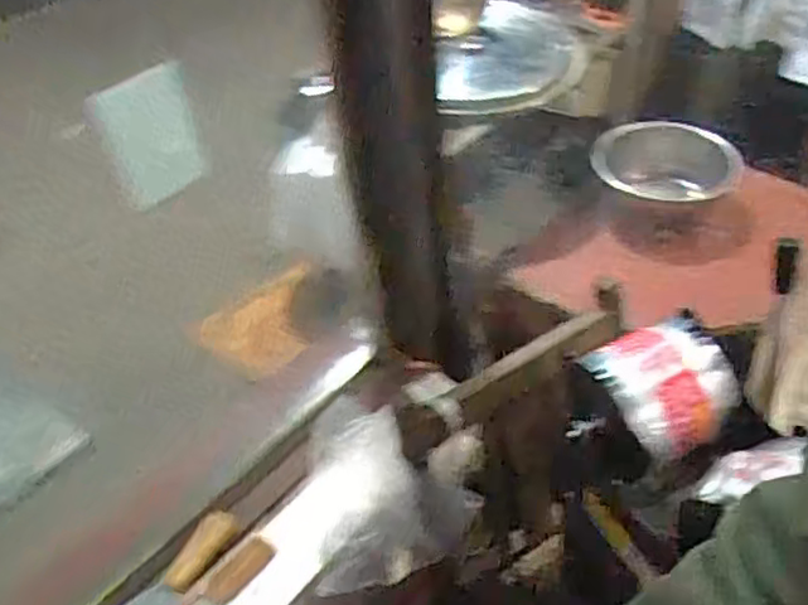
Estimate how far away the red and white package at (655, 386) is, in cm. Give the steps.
Edges: (570, 440), (728, 357)
True size ≈ 19.6 cm
Size in the image = √((728 − 570)² + (440 − 357)²) = 178 px
Focal length ≈ 790 px
Depth = focal length × true size / size in the image = 790 × 19.6 / 178 = 87.0 cm
